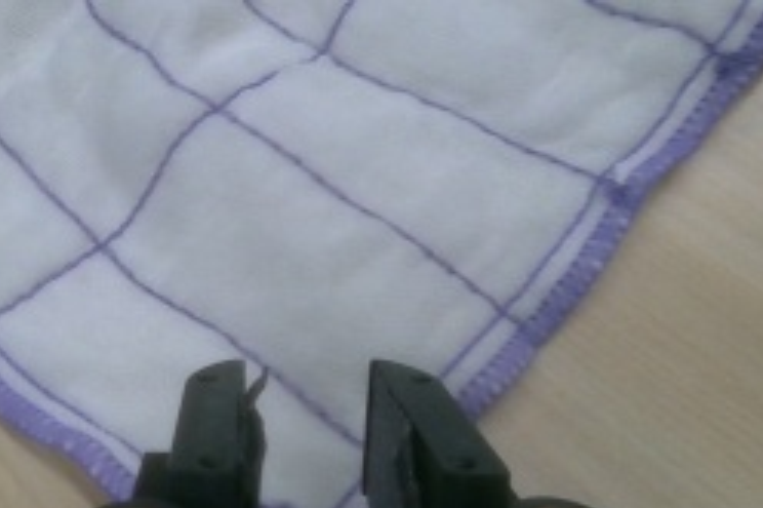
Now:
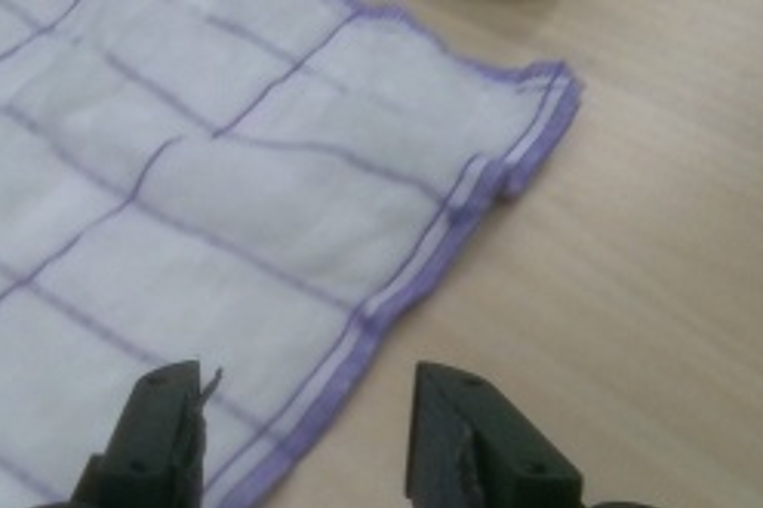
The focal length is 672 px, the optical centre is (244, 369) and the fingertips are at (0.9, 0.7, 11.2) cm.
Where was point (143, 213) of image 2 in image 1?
[341, 68]
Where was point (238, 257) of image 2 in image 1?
[457, 119]
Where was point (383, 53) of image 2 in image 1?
out of view
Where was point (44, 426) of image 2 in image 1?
[255, 284]
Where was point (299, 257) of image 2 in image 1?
[531, 118]
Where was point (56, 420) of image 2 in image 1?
[269, 278]
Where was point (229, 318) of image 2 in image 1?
[456, 182]
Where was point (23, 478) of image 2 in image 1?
[231, 342]
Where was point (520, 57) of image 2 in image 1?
out of view
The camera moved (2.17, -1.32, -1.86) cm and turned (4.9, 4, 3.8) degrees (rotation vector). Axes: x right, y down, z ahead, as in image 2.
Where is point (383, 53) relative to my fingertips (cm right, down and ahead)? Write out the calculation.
Match in image 1: out of view, so can't triangulate
Estimated depth ≈ 24.3 cm
Right of the camera = (x - centre x) * depth / focal length = (383 - 244) * 24.3 / 672 = 5.0 cm
Down from the camera = (y - centre y) * depth / focal length = (53 - 369) * 24.3 / 672 = -11.4 cm
Offset = (right, down, depth) - fingertips = (5.0, -11.4, 24.3) - (0.9, 0.7, 11.2) = (4.1, -12.1, 13.1) cm
Would the fingertips close on that exact spot? no
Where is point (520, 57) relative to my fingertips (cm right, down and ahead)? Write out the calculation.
Match in image 1: out of view, so can't triangulate
Estimated depth ≈ 24.0 cm
Right of the camera = (x - centre x) * depth / focal length = (520 - 244) * 24.0 / 672 = 9.9 cm
Down from the camera = (y - centre y) * depth / focal length = (57 - 369) * 24.0 / 672 = -11.1 cm
Offset = (right, down, depth) - fingertips = (9.9, -11.1, 24.0) - (0.9, 0.7, 11.2) = (9.0, -11.8, 12.8) cm
Would the fingertips close on that exact spot? no
